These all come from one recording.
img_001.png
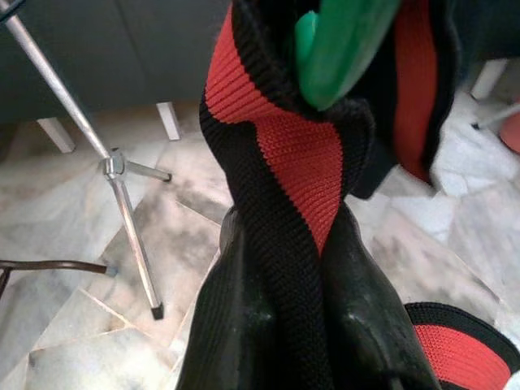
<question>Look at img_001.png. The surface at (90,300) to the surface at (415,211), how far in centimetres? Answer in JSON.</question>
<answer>{"estimate_cm": 87.8}</answer>
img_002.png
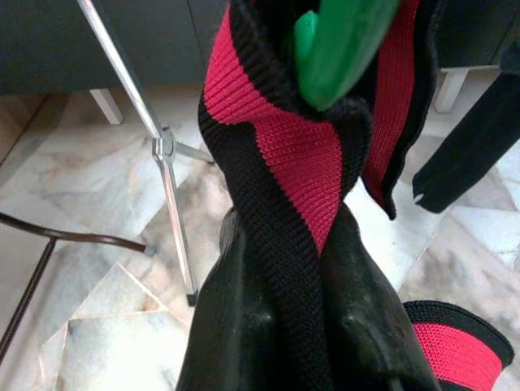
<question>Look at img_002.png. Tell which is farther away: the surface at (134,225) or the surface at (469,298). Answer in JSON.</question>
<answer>{"estimate": "surface at (134,225)"}</answer>
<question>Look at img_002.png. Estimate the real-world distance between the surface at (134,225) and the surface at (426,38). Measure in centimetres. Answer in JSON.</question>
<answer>{"estimate_cm": 92.3}</answer>
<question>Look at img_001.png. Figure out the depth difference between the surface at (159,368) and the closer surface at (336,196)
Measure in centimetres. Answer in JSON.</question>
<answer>{"estimate_cm": 64.7}</answer>
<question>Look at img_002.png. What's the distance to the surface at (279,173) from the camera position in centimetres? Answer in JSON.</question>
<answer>{"estimate_cm": 5.8}</answer>
